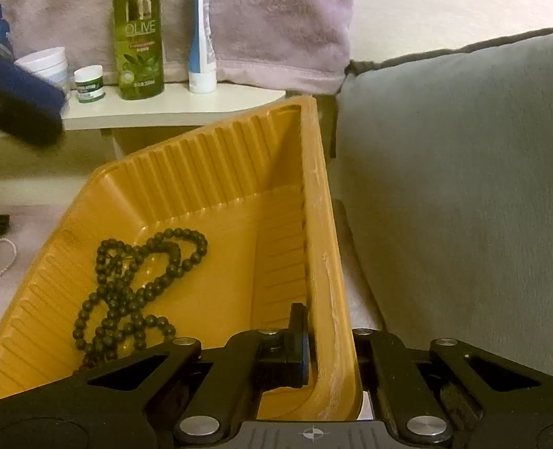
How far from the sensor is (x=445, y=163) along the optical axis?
21.2cm

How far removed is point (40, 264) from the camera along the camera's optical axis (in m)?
0.207

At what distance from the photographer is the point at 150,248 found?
285 mm

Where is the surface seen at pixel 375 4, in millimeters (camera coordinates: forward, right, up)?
(378, 110, 254)

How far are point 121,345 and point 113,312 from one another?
27mm

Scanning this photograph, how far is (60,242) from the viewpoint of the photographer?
228 mm

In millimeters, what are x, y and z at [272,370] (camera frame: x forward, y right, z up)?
(89, -1, -36)

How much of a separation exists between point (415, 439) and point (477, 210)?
0.552ft

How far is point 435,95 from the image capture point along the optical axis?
0.758 ft

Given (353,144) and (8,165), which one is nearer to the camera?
(353,144)

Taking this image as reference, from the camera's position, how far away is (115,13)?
309 mm

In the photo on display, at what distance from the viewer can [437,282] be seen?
211mm

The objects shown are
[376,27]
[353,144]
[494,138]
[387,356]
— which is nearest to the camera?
[387,356]

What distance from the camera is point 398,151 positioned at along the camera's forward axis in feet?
0.820

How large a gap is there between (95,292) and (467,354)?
9.17 inches

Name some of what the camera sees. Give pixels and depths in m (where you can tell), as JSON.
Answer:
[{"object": "yellow tray", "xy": [188, 195], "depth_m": 0.302}, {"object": "black bead necklace", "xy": [134, 288]}]

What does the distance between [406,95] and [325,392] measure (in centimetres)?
23.3

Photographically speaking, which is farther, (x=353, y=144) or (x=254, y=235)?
(x=353, y=144)
